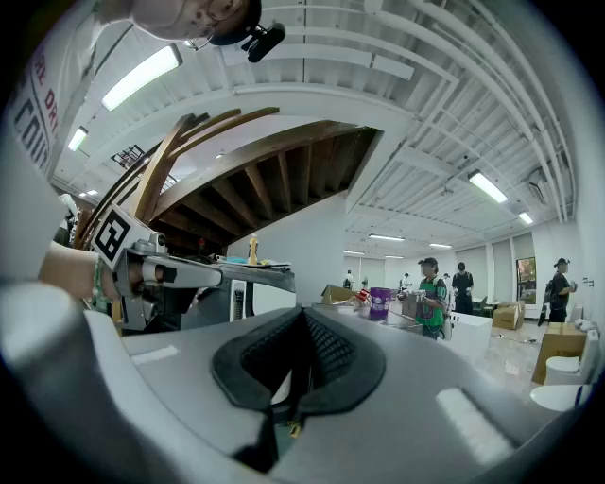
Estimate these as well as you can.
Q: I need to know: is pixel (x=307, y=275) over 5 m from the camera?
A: No.
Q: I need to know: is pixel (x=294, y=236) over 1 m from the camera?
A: Yes.
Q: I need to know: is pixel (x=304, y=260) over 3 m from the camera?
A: No.
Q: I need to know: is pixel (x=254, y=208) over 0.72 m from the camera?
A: Yes.
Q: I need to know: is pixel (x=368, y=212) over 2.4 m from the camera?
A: Yes.
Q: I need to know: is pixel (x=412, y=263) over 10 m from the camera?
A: No.
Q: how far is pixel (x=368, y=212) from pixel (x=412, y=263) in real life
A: About 3.21 m.
